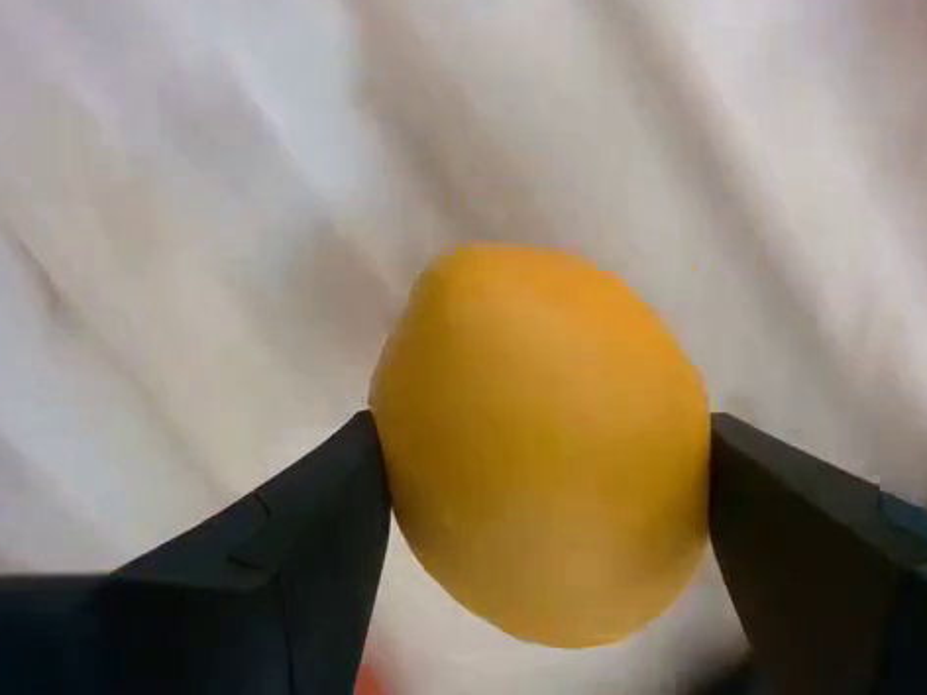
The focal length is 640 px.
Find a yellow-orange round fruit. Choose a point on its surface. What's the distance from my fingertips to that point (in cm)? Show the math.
Where the fingertips would meet: at (563, 447), depth: about 10.9 cm
Yellow-orange round fruit: at (543, 444), depth: about 9.0 cm
Ahead = object depth - fingertip depth = 9.0 - 10.9 = -1.9 cm
Right of the fingertips: about -0.5 cm
Down from the fingertips: about -0.3 cm
Distance = sqrt(ahead^2 + right^2 + down^2) = sqrt((-1.9)^2 + (-0.5)^2 + (-0.3)^2) = 2.0 cm
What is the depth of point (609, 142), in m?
0.223
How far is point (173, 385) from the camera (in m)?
0.219
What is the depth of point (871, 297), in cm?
24.7
